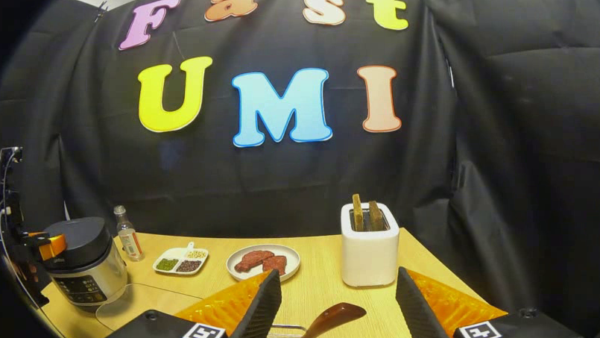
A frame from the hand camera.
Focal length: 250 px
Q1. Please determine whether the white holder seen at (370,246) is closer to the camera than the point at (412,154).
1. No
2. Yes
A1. 2. Yes

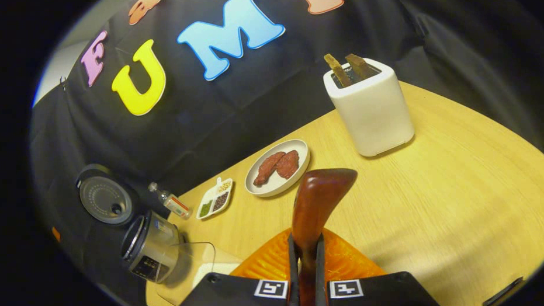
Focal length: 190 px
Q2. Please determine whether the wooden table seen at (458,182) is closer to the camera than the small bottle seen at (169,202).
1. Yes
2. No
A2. 1. Yes

